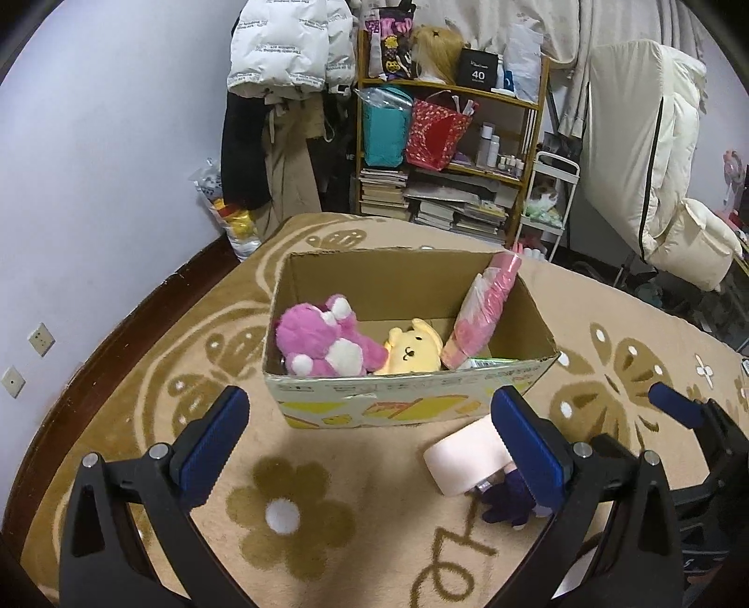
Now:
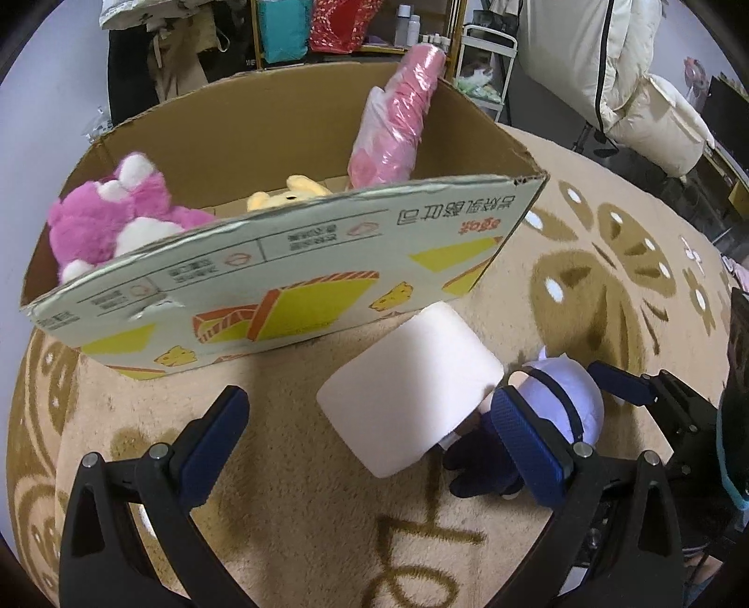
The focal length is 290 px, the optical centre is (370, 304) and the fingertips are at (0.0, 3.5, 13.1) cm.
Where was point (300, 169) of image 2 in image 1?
[417, 310]
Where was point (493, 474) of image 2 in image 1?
[510, 511]
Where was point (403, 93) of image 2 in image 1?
[495, 289]
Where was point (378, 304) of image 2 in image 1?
[460, 409]
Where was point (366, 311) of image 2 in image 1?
[452, 413]
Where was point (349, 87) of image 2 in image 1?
[459, 266]
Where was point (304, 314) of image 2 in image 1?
[423, 410]
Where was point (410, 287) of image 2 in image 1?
[479, 404]
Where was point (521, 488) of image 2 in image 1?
[526, 521]
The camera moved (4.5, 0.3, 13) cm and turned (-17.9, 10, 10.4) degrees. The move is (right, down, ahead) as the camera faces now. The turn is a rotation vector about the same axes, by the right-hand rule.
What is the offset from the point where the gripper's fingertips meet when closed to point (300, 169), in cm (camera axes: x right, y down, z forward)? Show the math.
Same point in image 1: (417, 310)
Lens distortion: too large to triangulate
Depth by eye ≈ 21.3 cm
Right of the camera ≈ -5.7 cm
Down from the camera ≈ -11.1 cm
Offset = (right, down, depth) - fingertips = (-5.7, -11.1, 21.3) - (0.0, 3.5, 13.1) = (-5.7, -14.6, 8.2) cm
Is that point where the fingertips would close? no
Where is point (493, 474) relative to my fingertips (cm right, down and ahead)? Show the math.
Same point in image 1: (510, 511)
Lens distortion: too large to triangulate
Depth by eye ≈ 11.4 cm
Right of the camera ≈ 6.0 cm
Down from the camera ≈ 8.3 cm
Offset = (right, down, depth) - fingertips = (6.0, 8.3, 11.4) - (0.0, 3.5, 13.1) = (6.0, 4.8, -1.7) cm
Is that point where the fingertips would close? no
